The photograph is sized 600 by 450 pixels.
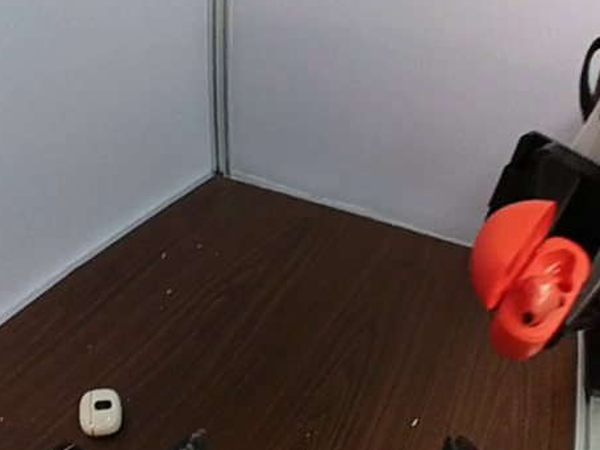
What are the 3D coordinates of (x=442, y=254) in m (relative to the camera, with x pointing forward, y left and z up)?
(0.685, -0.228, -0.047)

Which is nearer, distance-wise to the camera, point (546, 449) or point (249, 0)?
point (546, 449)

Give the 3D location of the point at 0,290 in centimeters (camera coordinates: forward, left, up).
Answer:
(52.2, 42.1, -8.9)

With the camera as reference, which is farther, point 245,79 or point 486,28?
point 245,79

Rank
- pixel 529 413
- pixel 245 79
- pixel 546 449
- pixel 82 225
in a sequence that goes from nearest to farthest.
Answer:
pixel 546 449
pixel 529 413
pixel 82 225
pixel 245 79

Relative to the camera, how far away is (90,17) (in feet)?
1.80

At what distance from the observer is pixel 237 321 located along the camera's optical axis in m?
0.55

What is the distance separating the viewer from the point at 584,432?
390mm

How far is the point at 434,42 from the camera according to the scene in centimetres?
63.9

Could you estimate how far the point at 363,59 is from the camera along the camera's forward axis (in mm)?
709

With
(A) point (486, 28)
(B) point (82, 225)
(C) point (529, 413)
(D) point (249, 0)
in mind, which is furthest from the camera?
(D) point (249, 0)

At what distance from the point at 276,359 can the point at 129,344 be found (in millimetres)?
181

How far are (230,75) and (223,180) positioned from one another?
213 millimetres

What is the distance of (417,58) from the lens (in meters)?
0.66

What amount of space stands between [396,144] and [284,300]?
0.35 m

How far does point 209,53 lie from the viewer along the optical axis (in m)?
0.81

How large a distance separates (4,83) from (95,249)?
30.2 cm

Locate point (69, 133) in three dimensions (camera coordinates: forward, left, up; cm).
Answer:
(58.1, 33.8, 13.3)

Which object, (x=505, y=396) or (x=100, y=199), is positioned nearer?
(x=505, y=396)

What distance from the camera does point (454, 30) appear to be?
2.017 ft

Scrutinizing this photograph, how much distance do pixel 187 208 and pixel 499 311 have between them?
0.71 meters

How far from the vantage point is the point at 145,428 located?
1.322ft

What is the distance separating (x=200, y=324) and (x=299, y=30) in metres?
0.52
